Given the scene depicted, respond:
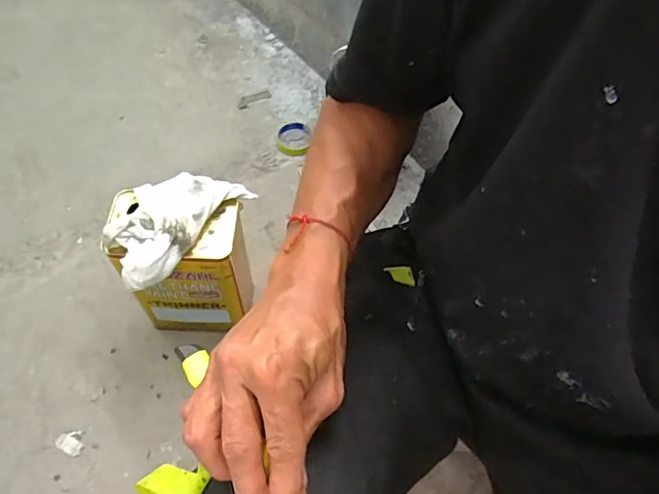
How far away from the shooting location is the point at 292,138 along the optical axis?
106.1 centimetres

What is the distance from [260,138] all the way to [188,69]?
301mm

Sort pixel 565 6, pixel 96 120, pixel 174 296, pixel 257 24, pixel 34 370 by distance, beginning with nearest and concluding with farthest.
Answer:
1. pixel 565 6
2. pixel 174 296
3. pixel 34 370
4. pixel 96 120
5. pixel 257 24

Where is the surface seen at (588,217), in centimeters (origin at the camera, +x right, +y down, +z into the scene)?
(12.7, -1.4, 23.9)

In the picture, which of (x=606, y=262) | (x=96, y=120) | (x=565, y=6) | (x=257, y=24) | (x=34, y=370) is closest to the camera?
(x=565, y=6)

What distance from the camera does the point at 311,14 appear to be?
107.7cm

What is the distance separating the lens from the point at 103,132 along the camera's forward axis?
105.8cm

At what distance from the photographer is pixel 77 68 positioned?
120.8 centimetres

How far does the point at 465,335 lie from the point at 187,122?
89.7 centimetres

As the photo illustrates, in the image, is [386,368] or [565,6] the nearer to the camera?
[565,6]

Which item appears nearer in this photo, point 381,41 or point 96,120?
point 381,41

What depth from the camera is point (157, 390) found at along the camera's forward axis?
29.73 inches

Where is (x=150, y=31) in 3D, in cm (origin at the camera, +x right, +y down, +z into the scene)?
(-46.1, -55.5, 124.6)

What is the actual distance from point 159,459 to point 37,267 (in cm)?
43.3

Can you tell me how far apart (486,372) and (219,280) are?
392 mm

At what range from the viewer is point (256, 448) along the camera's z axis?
0.819 ft

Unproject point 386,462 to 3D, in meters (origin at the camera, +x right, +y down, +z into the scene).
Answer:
(0.038, 0.144, 0.319)

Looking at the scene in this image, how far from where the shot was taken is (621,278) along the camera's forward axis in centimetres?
24.9

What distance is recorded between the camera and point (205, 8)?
1.28m

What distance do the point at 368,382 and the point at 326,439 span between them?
56 mm

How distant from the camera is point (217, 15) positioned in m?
1.27

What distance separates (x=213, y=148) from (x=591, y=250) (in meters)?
0.92
